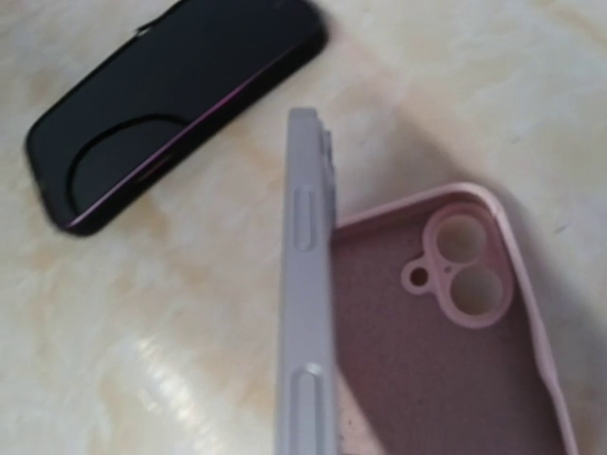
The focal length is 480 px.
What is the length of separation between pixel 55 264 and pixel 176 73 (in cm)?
10.3

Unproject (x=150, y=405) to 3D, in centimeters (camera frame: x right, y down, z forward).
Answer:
(-5.6, 6.7, 17.3)

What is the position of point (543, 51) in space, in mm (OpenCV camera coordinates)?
(98, -71, 176)

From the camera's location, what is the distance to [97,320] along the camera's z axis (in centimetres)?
19.2

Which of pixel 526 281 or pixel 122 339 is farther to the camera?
pixel 122 339

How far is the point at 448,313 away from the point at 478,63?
0.100 meters

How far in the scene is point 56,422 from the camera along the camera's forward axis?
0.596ft

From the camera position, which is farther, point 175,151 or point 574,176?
point 175,151

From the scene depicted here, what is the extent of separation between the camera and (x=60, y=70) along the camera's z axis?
0.251m

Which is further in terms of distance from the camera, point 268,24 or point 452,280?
point 268,24

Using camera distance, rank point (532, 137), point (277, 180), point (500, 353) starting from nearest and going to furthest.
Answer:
point (500, 353), point (532, 137), point (277, 180)

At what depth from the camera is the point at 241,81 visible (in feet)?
0.640

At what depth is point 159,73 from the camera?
210 mm

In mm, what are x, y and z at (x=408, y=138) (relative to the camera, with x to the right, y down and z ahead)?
(41, -34, 179)

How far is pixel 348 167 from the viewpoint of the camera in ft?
0.598

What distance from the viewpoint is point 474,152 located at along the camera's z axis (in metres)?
0.170

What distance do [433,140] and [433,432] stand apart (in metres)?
0.103

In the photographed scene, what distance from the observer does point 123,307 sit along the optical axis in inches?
7.48

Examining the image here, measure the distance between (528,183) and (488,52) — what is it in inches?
2.33

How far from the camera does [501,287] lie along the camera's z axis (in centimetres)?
15.2

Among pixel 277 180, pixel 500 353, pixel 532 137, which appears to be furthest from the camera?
pixel 277 180

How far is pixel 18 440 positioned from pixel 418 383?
0.171 meters

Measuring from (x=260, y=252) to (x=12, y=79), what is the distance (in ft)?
0.678
